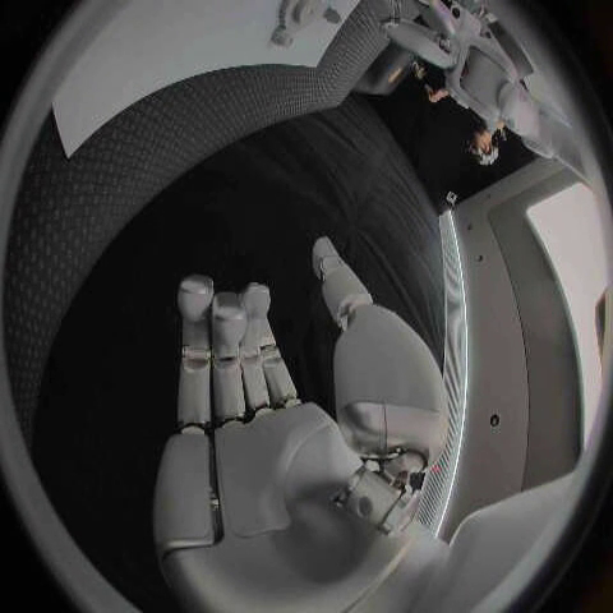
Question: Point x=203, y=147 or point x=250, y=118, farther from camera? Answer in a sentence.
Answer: Measured from the camera, the farther of point x=203, y=147 and point x=250, y=118 is point x=250, y=118.

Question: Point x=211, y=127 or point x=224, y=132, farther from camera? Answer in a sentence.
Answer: Measured from the camera, the farther of point x=211, y=127 and point x=224, y=132 is point x=224, y=132.

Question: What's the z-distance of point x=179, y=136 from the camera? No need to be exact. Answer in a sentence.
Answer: The distance between the camera and point x=179, y=136 comes out to 0.14 m.

